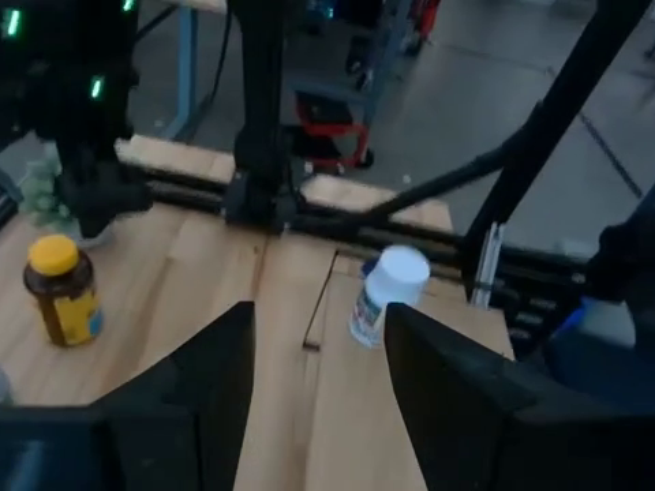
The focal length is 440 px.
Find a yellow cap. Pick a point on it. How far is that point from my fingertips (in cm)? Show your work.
Where the fingertips would meet: pixel (327, 327), depth ≈ 11.0 cm
Yellow cap: pixel (55, 247), depth ≈ 47.2 cm
Forward = object depth - fingertip depth = 47.2 - 11.0 = 36.2 cm
Right of the fingertips ≈ -25.8 cm
Down from the fingertips ≈ -2.1 cm
Straight-line distance = sqrt(forward^2 + right^2 + down^2) = sqrt(36.2^2 + (-25.8)^2 + (-2.1)^2) = 44.5 cm
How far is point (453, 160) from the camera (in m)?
2.754
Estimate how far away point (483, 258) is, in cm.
68.9
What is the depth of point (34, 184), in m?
0.572
